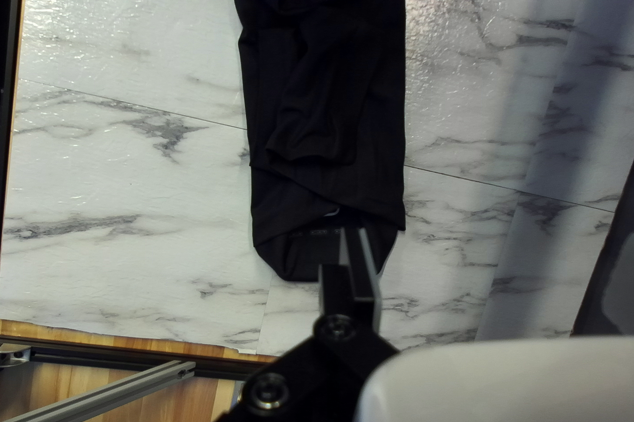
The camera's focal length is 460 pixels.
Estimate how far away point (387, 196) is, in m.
0.551
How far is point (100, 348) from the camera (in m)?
0.558
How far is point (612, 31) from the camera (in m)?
0.584
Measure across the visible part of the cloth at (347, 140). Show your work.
Real span ≈ 18.7 cm
Endpoints: (248, 140), (404, 140)
Apparent span = 404 − 248 = 156 px
